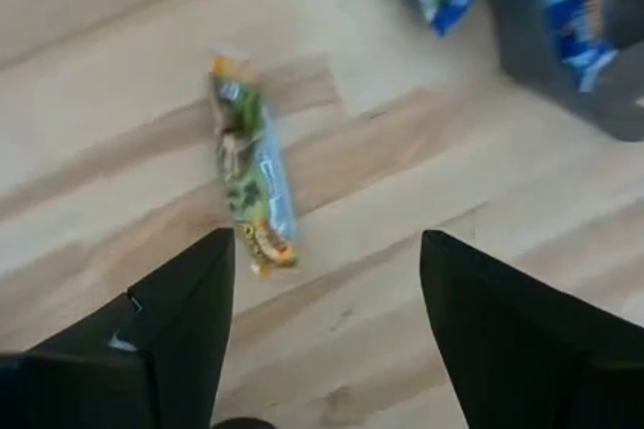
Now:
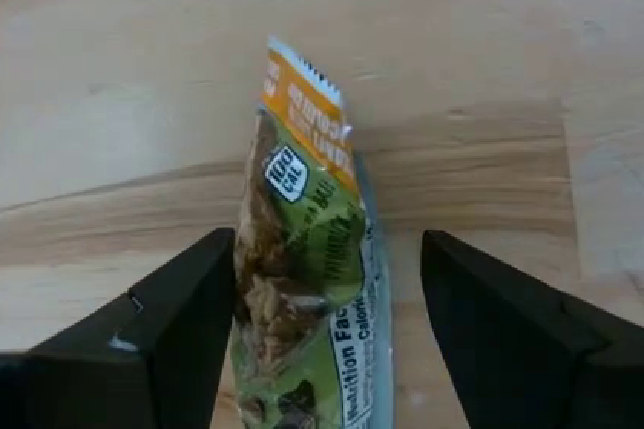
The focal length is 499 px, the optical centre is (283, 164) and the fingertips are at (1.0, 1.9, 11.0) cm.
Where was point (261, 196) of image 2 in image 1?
[223, 103]
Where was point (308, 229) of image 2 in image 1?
[243, 107]
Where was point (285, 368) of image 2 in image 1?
[243, 176]
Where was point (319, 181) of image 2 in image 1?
[244, 89]
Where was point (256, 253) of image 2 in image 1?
[224, 126]
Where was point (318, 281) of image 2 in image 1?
[249, 130]
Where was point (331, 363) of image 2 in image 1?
[262, 171]
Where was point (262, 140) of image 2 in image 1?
[216, 82]
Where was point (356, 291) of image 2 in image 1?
[265, 137]
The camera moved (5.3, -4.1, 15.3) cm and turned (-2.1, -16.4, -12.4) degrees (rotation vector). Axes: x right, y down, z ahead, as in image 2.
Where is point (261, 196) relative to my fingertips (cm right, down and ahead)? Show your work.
Same point in image 1: (223, 103)
Lens distortion: small
Without the rotation = (223, 103) rotated by (2.1, 16.4, 12.4) degrees = (383, 88)
Disparity in x = 383 - 261 = 122 px
Pixels from centre = 383 - 283 = 100 px
Depth = (focal length * move right - pixels from centre * move ahead) / disparity = (499 * 5.3 - 100 * 15.3) / 122 = (2644.7 - 1530) / 122 = 1114.7 / 122 = 9.1 cm
Right of the camera = (x - centre x) * depth / focal length = (261 - 283) * 9.1 / 499 = -0.4 cm
Down from the camera = (y - centre y) * depth / focal length = (196 - 164) * 9.1 / 499 = 0.6 cm
Offset = (right, down, depth) - fingertips = (-0.4, 0.6, 9.1) - (1.0, 1.9, 11.0) = (-1.4, -1.3, -1.9) cm
Between the fingers? no
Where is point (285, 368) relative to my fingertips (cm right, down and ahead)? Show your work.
Same point in image 1: (243, 176)
Lens distortion: small
Without the rotation = (243, 176) rotated by (2.1, 16.4, 12.4) degrees = (387, 164)
Disparity in y = 164 - 368 = -204 px
Pixels from centre = 164 - 164 = 0 px
Depth = (focal length * move down - pixels from centre * move ahead) / disparity = (499 * (-4.1) - 0 * 15.3) / (-204) = (-2045.9 - 0) / (-204) = -2045.9 / (-204) = 10.0 cm
Right of the camera = (x - centre x) * depth / focal length = (285 - 283) * 10.0 / 499 = 0.0 cm
Down from the camera = (y - centre y) * depth / focal length = (368 - 164) * 10.0 / 499 = 4.1 cm
Offset = (right, down, depth) - fingertips = (0.0, 4.1, 10.0) - (1.0, 1.9, 11.0) = (-1.0, 2.2, -1.0) cm
Between the fingers? maybe
